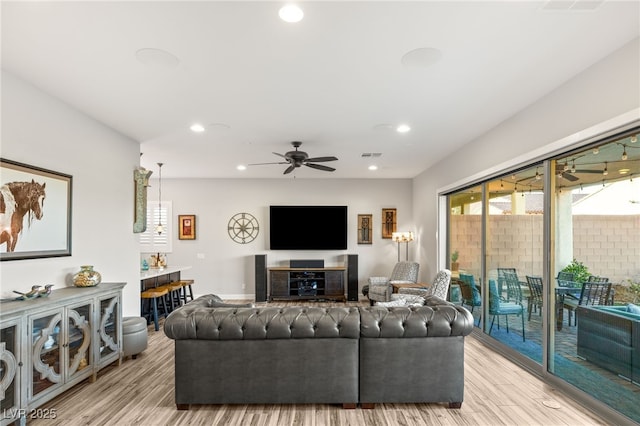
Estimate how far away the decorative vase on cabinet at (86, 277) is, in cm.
365.2
